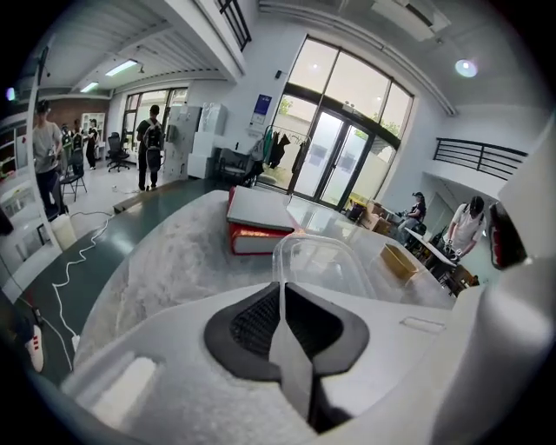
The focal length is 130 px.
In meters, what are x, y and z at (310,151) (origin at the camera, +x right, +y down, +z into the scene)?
(0.770, -1.691, 3.017)

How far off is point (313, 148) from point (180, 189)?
3055 mm

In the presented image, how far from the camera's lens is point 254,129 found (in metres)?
2.559

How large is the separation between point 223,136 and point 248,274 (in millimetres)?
3327

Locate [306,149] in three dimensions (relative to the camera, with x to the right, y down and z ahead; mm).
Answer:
(641, -1678, 2920)

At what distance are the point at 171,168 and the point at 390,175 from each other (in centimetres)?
561.3

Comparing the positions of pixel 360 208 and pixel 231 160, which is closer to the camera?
pixel 231 160

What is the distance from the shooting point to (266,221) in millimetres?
290

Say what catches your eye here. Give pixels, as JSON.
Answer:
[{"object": "container", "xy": [323, 260]}]

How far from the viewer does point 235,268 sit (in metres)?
0.238

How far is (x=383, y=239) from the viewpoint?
2.171 ft

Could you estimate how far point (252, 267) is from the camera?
0.254 m

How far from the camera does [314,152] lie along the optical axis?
302.0 centimetres

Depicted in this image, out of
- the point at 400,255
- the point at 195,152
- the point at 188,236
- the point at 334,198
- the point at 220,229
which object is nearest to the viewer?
the point at 188,236

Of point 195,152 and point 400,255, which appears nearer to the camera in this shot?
point 400,255

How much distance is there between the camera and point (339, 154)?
298.4cm

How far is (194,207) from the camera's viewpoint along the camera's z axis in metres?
0.354

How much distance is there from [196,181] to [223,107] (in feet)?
5.527
